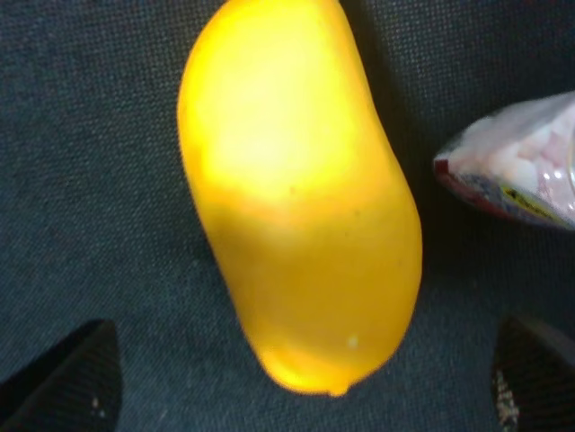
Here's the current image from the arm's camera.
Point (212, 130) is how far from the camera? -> approx. 13.9cm
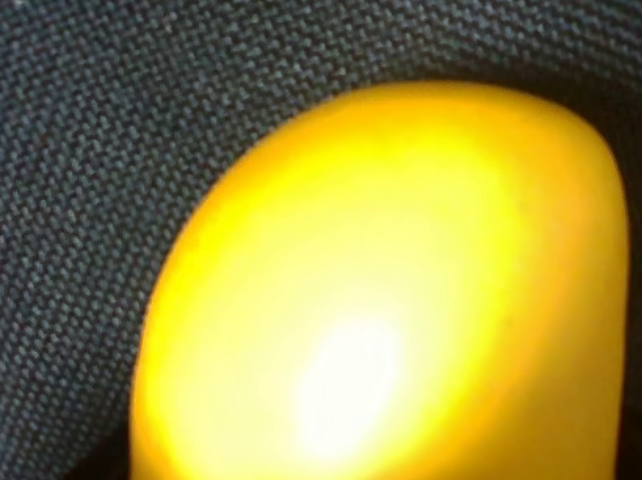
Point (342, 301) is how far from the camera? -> approx. 7.6cm
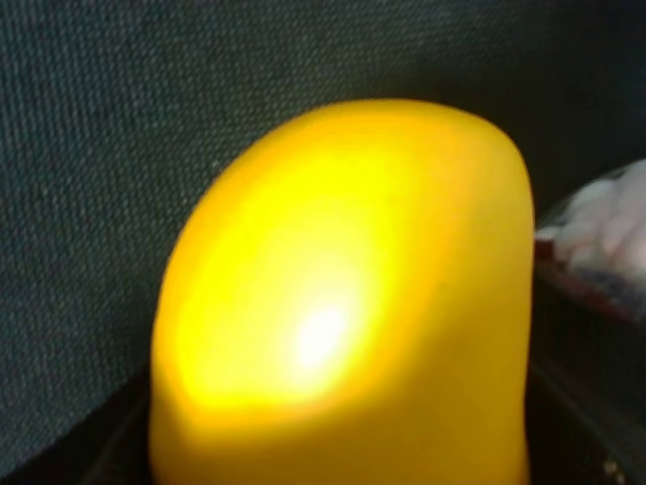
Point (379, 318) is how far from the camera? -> approx. 7.4cm
